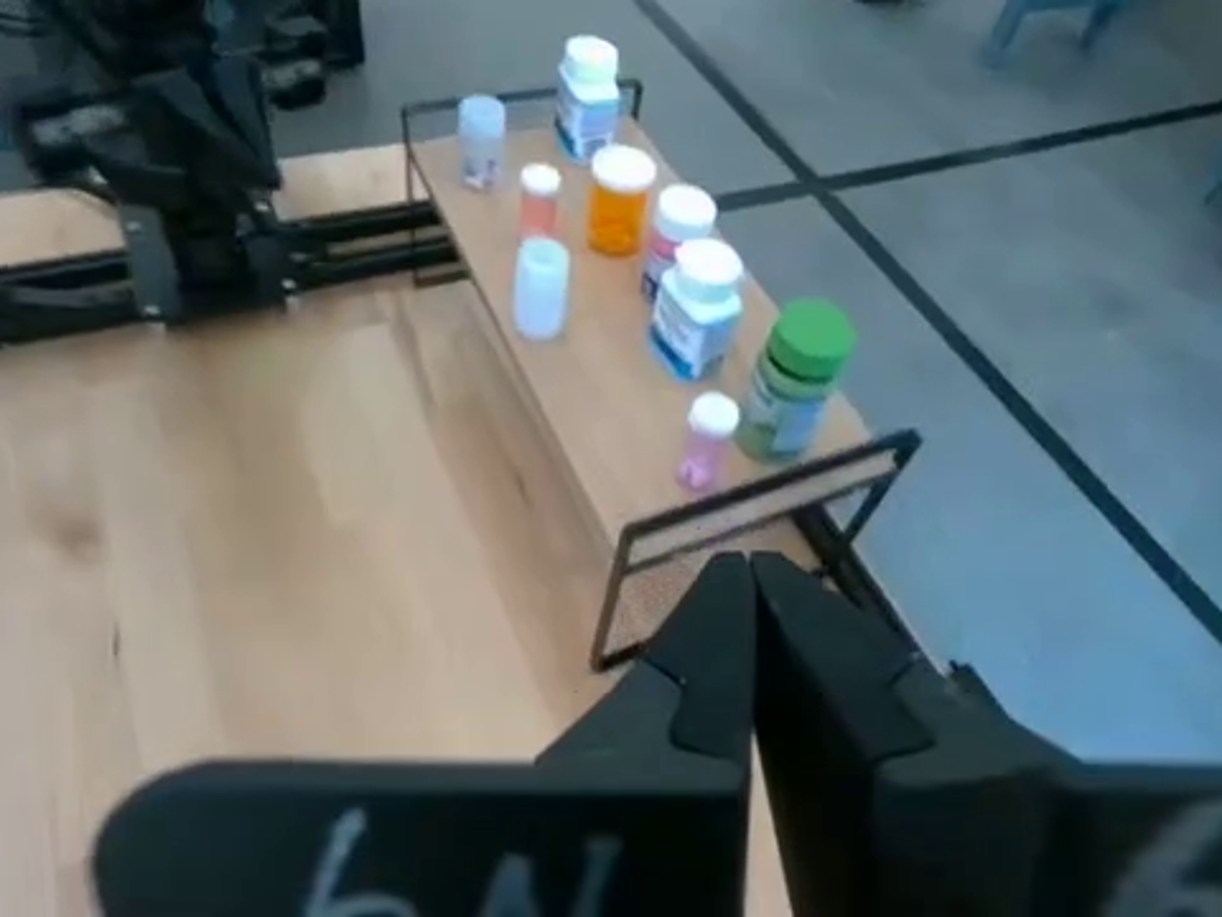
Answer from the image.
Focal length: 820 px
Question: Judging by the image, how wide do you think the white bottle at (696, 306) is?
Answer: 5.3 centimetres.

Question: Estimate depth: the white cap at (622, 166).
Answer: 56.5 centimetres.

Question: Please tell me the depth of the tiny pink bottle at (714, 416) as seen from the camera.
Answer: 44.6 centimetres.

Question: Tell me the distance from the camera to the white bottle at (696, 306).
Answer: 49.7 centimetres.

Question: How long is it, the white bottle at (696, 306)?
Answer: 8.9 centimetres.

